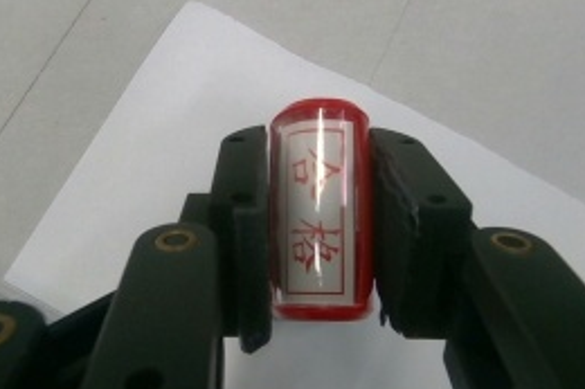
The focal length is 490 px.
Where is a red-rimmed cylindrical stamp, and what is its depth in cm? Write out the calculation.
Pixel: (320, 234)
Edge pixels: (321, 100), (321, 318)
Span in pixels = 318 − 100 = 218 px
Real span ≈ 4.6 cm
Depth = focal length × real span / span in pixels = 490 × 4.6 / 218 = 10.3 cm
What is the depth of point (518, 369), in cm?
6.2
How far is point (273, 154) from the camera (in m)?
0.11
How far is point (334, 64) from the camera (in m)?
0.16
